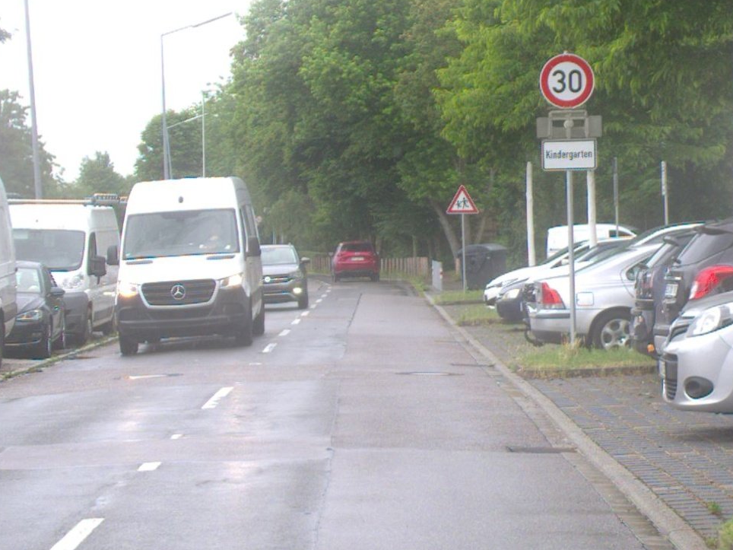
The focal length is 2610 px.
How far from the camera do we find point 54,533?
1302 centimetres

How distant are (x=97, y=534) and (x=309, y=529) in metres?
1.06

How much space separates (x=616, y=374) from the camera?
2642 centimetres

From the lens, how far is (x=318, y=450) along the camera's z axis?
17957mm

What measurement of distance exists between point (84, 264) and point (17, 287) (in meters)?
10.3

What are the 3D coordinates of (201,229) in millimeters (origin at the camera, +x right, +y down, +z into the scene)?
(-2560, -707, 40557)

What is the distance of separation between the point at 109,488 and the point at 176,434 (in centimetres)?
429

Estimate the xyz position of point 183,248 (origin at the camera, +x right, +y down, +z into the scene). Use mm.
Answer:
(-2696, -392, 38499)

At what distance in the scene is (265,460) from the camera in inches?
676

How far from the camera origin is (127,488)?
15549 mm

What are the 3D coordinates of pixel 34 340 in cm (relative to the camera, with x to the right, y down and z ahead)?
(-493, 97, 3876)

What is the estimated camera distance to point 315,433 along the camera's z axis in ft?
64.4

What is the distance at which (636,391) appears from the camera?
23.7 meters

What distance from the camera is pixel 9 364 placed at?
112 ft

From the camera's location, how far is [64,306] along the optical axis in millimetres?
39001
